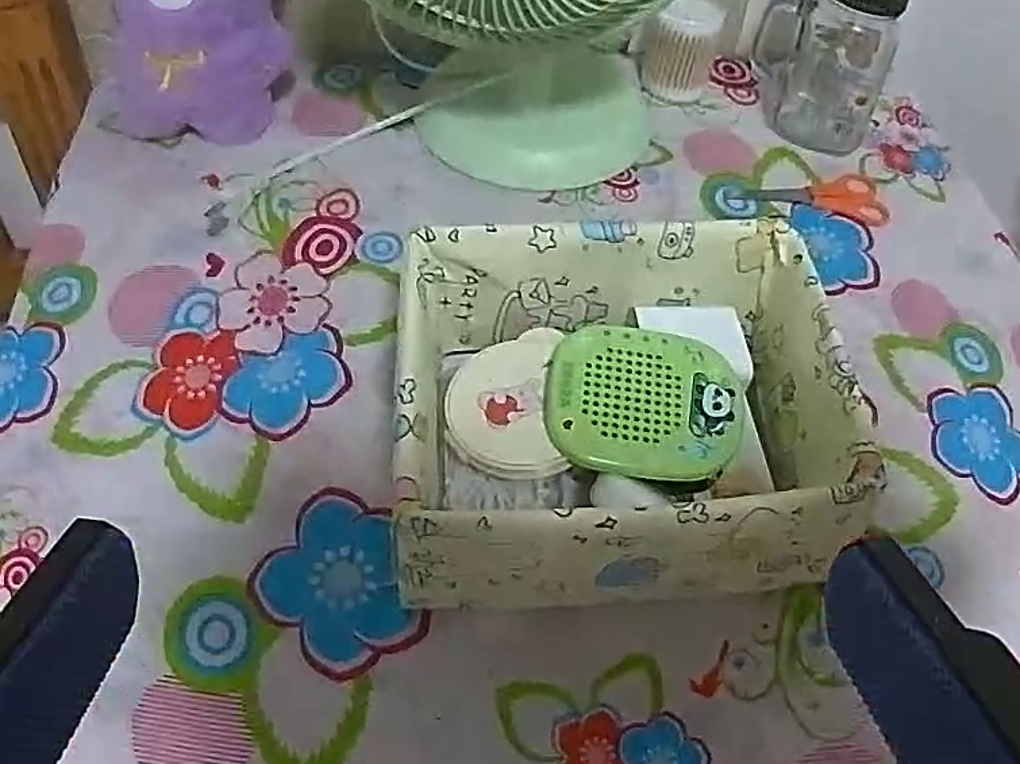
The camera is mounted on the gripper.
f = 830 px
Pretend the robot grabs the green perforated gadget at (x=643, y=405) and brings it to the pale patterned box at (x=470, y=282). Does the gripper carry it left or right in the frame?
Answer: left
Is the green perforated gadget less than 2 inches wide? True or false?
Answer: false
Considering only the image's vertical axis, to reach the pale patterned box at (x=470, y=282), which way does the green perforated gadget need to move?
Answer: up
